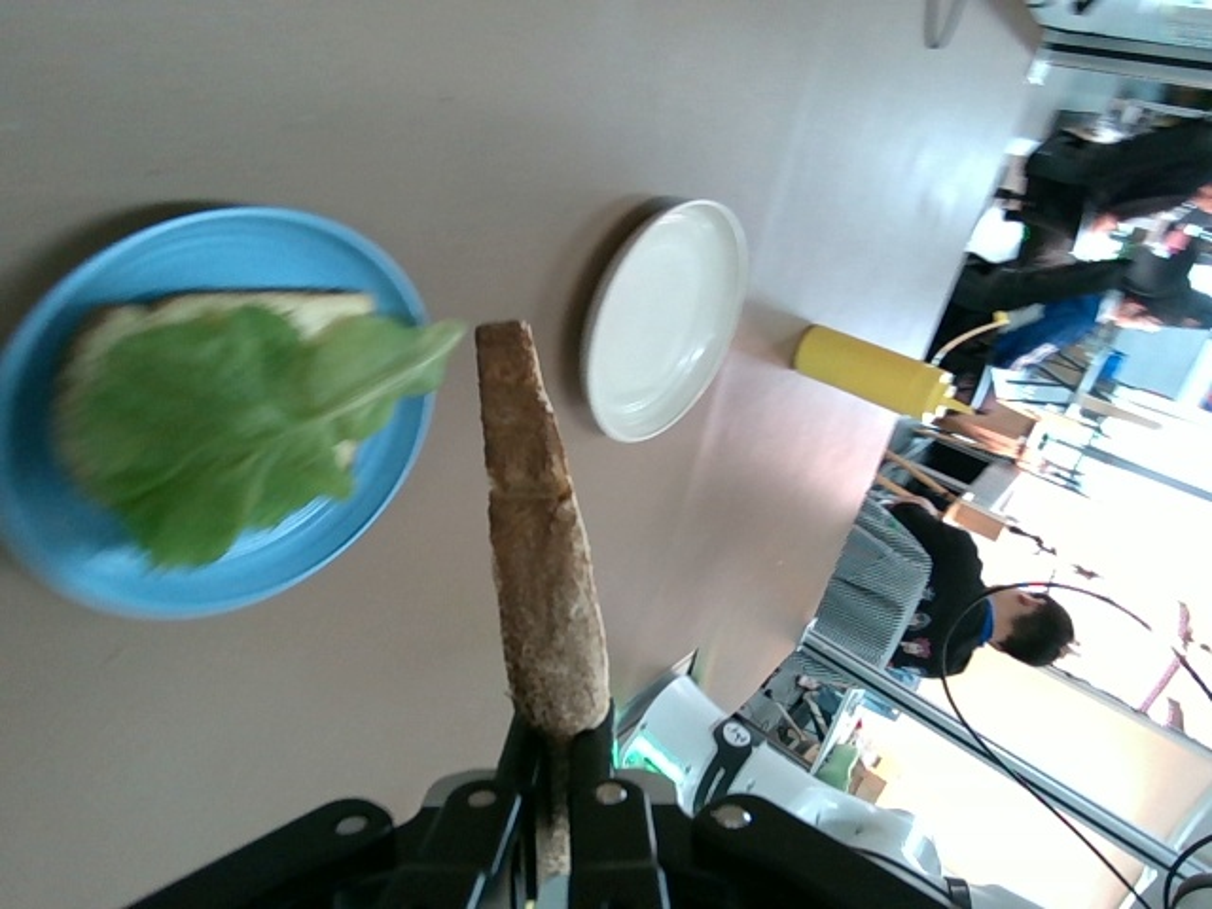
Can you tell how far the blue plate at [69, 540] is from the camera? Its depth is about 31.1 centimetres.
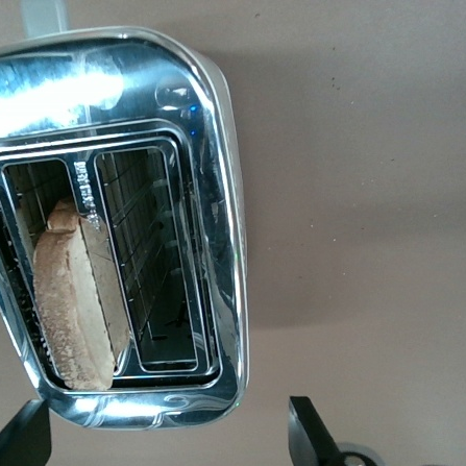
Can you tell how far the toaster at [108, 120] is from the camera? Its depth is about 19.5 centimetres.
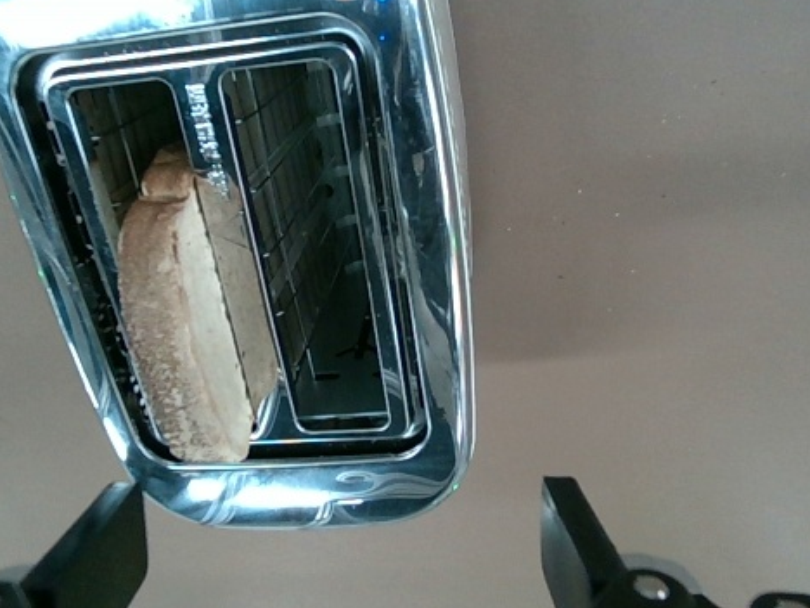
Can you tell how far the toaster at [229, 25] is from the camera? Its depth is about 19.7 centimetres.
